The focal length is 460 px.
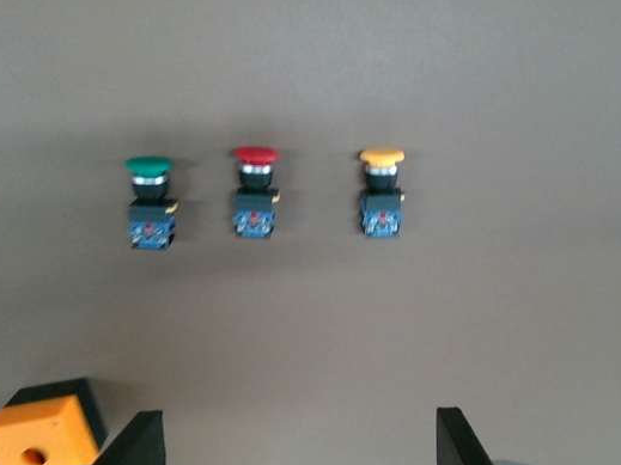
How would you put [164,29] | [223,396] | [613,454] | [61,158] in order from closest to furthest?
[164,29]
[61,158]
[223,396]
[613,454]

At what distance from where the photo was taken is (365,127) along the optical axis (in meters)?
0.423

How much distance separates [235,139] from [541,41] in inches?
11.28

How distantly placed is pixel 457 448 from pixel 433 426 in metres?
0.451

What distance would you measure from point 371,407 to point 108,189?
1.165ft

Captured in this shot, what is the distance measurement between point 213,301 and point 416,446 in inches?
11.66

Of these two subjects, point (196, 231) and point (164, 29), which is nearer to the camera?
point (164, 29)

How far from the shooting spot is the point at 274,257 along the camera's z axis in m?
0.455

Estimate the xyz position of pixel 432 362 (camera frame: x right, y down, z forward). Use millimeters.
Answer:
(134, 144, 499)

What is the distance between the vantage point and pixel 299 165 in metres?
0.431

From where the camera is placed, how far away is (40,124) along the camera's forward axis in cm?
40.9

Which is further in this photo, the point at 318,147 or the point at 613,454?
the point at 613,454

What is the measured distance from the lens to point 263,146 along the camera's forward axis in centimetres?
42.4

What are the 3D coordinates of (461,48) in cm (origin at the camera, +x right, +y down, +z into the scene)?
(13.3, -16.2, 40.6)

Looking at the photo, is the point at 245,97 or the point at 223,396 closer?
the point at 245,97

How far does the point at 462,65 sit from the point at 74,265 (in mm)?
404

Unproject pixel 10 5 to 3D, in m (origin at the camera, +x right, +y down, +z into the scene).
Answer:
(-0.238, -0.180, 0.381)

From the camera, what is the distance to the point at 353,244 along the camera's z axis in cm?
45.5

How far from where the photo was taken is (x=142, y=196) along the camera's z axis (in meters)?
0.412

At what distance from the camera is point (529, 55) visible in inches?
16.13

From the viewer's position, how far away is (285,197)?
43.9 cm

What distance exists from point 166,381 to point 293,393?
13.5 centimetres

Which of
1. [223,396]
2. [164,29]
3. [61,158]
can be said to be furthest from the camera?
[223,396]
